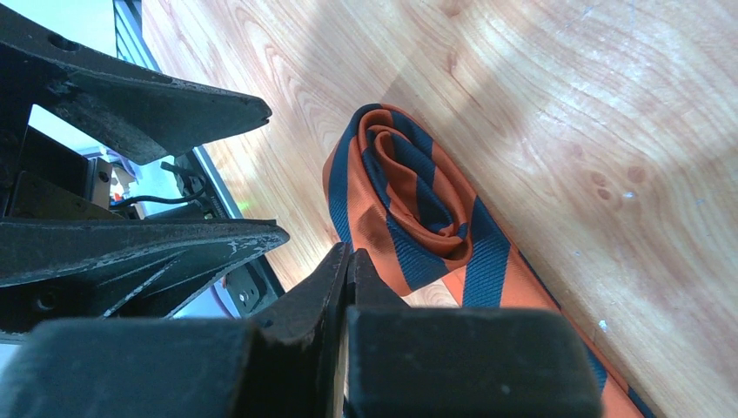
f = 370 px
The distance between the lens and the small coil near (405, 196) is 15cm.
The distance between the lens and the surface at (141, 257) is 13cm.
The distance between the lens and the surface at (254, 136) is 30cm.
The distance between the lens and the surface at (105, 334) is 3cm.
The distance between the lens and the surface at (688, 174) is 11cm.
